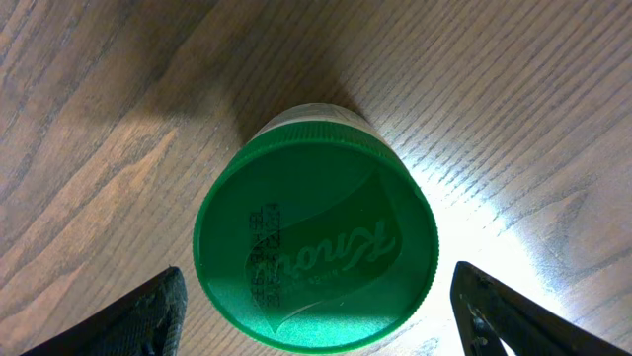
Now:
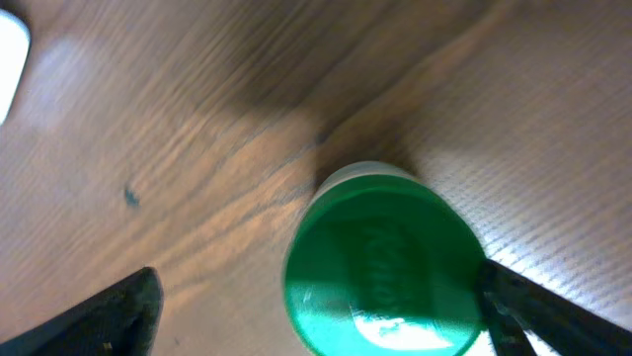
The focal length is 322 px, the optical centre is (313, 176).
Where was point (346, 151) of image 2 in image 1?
[192, 83]
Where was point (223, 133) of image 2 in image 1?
[35, 85]
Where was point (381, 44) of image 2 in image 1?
out of view
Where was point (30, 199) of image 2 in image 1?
out of view
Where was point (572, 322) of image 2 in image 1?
on the gripper
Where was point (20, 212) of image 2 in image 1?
out of view
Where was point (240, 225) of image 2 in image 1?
[96, 195]
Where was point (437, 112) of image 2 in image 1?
[284, 17]
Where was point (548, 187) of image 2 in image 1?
[411, 84]
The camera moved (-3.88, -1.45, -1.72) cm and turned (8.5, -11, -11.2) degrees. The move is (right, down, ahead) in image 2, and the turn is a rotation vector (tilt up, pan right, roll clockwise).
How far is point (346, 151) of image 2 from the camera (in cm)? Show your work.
Match in image 1: (192, 83)
Lens distortion: small
Corrected for the turn = (192, 83) rotated by (-8.5, 11, 11.2) degrees = (275, 122)
Shift in x = 275 - 346 = -71 px
Pixels from centre = 275 - 313 = -38 px
Depth = (focal length * move right - pixels from centre * move ahead) / shift = (322 * (-3.88) - (-38) * (-1.72)) / (-71) = (-1249.36 - 65.36) / (-71) = -1314.72 / (-71) = 18.5 cm
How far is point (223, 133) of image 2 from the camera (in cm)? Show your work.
Match in image 1: (35, 85)
Lens distortion: small
Corrected for the turn = (35, 85) rotated by (-8.5, 11, 11.2) degrees = (150, 104)
Shift in x = 150 - 223 = -73 px
Pixels from centre = 150 - 313 = -163 px
Depth = (focal length * move right - pixels from centre * move ahead) / shift = (322 * (-3.88) - (-163) * (-1.72)) / (-73) = (-1249.36 - 280.36) / (-73) = -1529.72 / (-73) = 21.0 cm
